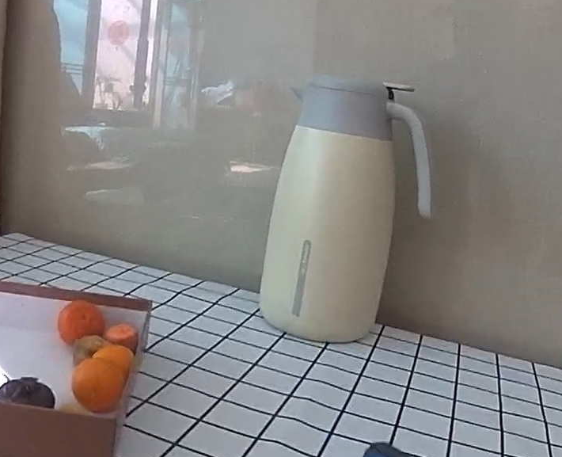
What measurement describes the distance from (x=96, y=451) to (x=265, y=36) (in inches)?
22.22

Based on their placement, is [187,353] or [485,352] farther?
[485,352]

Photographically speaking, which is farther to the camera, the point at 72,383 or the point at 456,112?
the point at 456,112

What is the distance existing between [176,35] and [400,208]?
373 mm

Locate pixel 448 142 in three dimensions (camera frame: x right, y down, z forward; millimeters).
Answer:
(200, -104, 680)

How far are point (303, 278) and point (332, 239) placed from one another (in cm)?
5.0

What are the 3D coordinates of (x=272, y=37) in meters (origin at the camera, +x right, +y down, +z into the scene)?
(-0.004, -0.244, 0.730)

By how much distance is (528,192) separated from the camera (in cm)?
65.6

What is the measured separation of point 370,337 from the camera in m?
0.66

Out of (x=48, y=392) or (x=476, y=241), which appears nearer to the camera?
(x=48, y=392)

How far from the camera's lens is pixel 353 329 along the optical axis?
624 mm

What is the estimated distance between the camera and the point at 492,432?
476mm

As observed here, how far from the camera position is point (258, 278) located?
0.78 metres

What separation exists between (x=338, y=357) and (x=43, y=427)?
0.34m

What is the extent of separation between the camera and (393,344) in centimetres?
64.6

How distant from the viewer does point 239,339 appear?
59.1cm

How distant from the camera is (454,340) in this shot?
700mm

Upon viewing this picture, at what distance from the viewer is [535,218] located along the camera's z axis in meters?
0.66

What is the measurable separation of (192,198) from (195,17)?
0.25m

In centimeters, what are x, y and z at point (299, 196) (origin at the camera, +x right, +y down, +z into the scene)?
(1.9, -3.3, 60.7)

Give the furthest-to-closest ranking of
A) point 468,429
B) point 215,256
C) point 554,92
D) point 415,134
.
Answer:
point 215,256
point 554,92
point 415,134
point 468,429

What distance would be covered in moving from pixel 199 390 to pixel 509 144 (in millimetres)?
451

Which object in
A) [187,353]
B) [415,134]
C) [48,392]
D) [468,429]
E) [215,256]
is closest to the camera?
[48,392]
